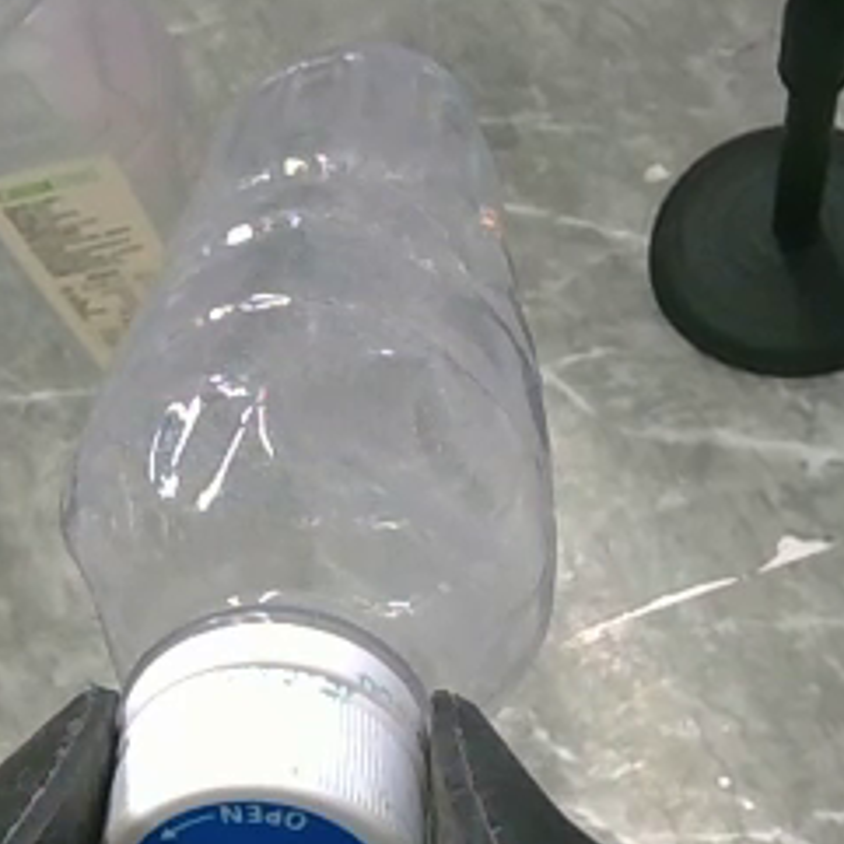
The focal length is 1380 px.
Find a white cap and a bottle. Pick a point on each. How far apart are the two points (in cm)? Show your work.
White cap: pixel (264, 838), depth ≈ 11.9 cm
Bottle: pixel (309, 506), depth ≈ 15.3 cm
Gap in the image plane ≈ 3.0 cm
Depth gap = 15.3 - 11.9 = 3.4 cm
Straight-line distance = √(gap in the image plane² + depth gap²) = √(3.0² + 3.4²) = 4.5 cm
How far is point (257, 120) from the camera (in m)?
0.221
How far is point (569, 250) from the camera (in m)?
0.573
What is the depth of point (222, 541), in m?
0.151
